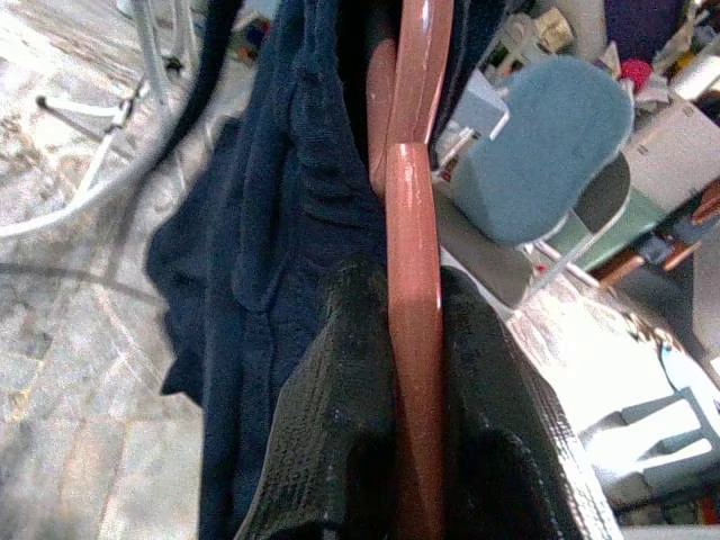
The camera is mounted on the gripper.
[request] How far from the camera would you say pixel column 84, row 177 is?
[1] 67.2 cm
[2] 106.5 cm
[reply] 2
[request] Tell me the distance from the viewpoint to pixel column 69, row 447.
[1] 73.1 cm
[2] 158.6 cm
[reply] 1
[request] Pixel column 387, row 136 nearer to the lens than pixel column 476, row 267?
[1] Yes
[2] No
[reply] 1
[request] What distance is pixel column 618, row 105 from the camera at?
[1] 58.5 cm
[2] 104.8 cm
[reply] 2
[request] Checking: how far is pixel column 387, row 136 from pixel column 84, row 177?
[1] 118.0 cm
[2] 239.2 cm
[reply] 1
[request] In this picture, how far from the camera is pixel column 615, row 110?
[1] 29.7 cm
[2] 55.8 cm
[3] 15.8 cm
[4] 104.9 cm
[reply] 4
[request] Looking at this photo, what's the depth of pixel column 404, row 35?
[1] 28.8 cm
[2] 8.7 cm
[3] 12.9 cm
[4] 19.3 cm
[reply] 2
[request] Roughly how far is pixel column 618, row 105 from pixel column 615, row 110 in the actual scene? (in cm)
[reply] 1.3 cm
